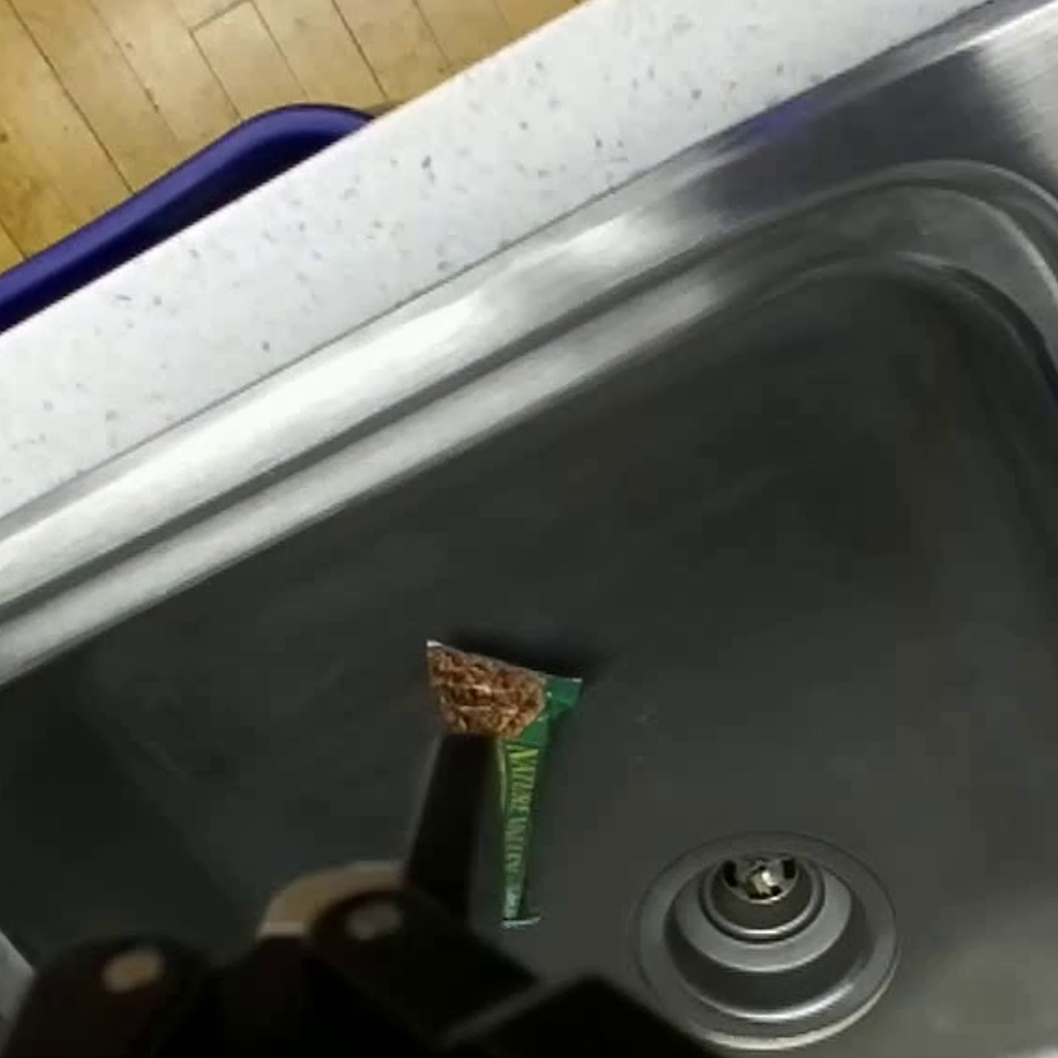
Input: Determine whether the drain at pixel column 768, row 919 is narrower than 7 cm. Reply YES or NO.
Output: NO
Input: As seen in the photo, which lies farther from the camera: the green wrapper or the drain at pixel column 768, row 919?
Output: The drain
Input: Next, the distance between the green wrapper at pixel column 501, row 699 and the drain at pixel column 768, row 919.
Output: 17.0 cm
